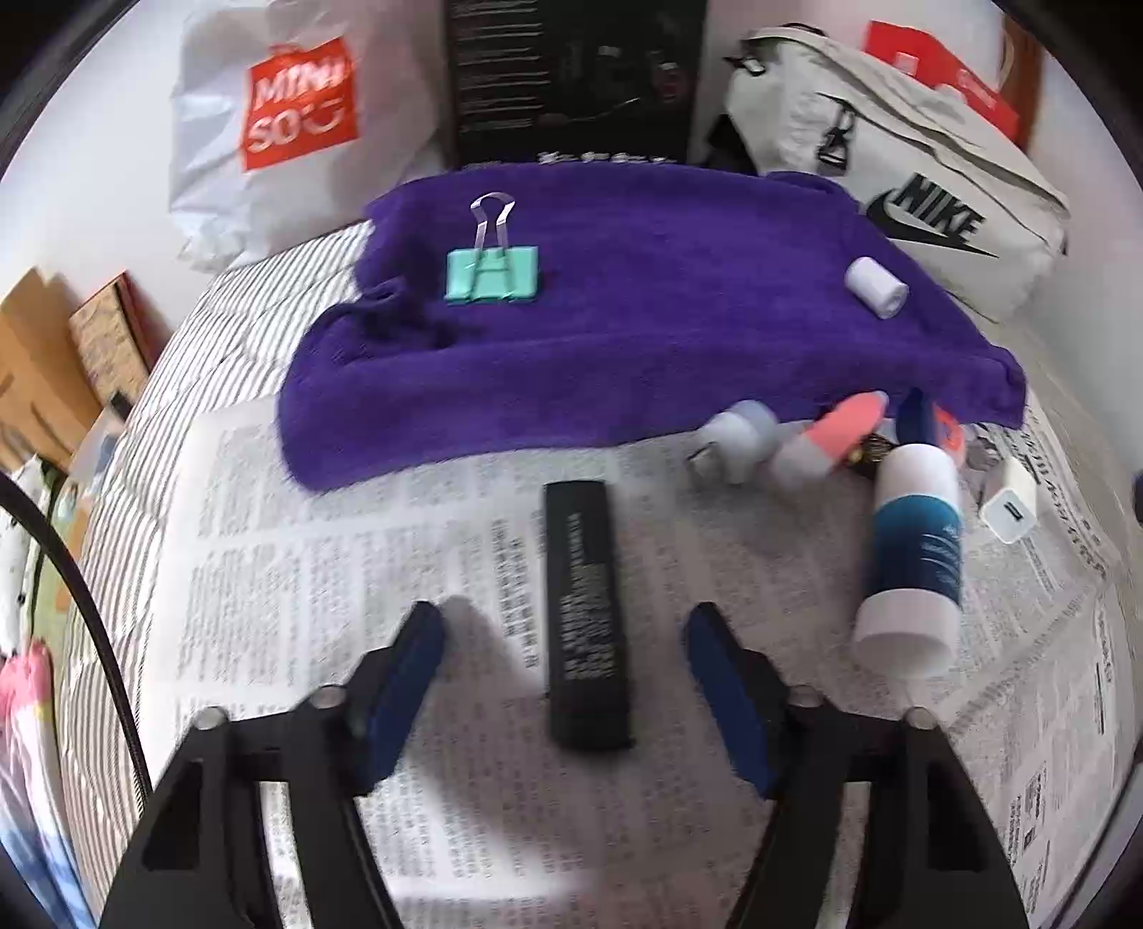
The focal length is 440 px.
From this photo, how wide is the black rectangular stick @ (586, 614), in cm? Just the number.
2.1
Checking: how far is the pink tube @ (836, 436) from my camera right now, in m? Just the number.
0.124
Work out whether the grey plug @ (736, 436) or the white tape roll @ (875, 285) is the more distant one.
white tape roll
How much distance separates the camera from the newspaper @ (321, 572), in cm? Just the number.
12.6
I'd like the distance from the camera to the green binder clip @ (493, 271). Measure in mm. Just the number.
183
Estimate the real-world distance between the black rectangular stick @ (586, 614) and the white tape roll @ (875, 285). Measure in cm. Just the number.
24.8
